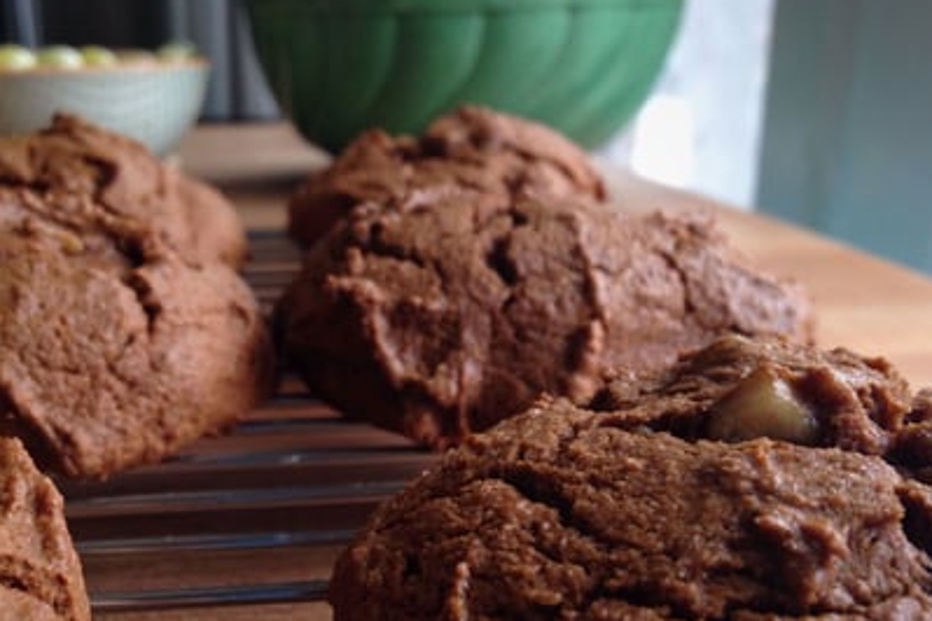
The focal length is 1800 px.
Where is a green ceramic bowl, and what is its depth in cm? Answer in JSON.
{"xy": [463, 38], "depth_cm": 90.0}
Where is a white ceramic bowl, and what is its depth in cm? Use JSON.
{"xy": [68, 89], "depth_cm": 90.5}
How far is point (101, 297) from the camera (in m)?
0.616
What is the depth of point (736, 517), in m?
0.492
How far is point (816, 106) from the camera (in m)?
0.886
